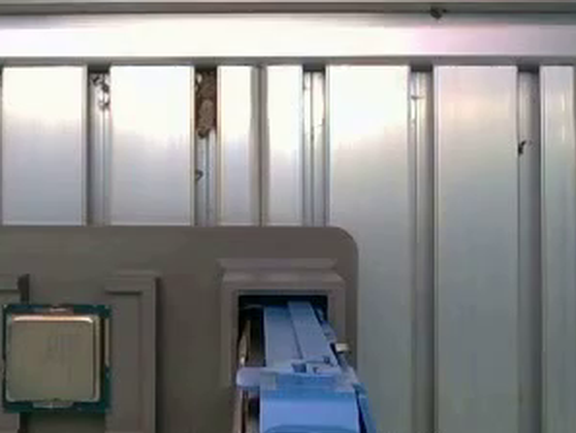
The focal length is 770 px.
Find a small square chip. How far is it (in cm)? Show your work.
Location: (55, 340)
Edges: (56, 305), (56, 408)
Span in pixels = 408 - 305 = 103 px
Real span ≈ 3.5 cm
Depth = focal length · real span / span in pixels = 770 · 3.5 / 103 = 26.2 cm
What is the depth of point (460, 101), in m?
0.286
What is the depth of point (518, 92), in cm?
29.0
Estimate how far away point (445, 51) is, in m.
0.286
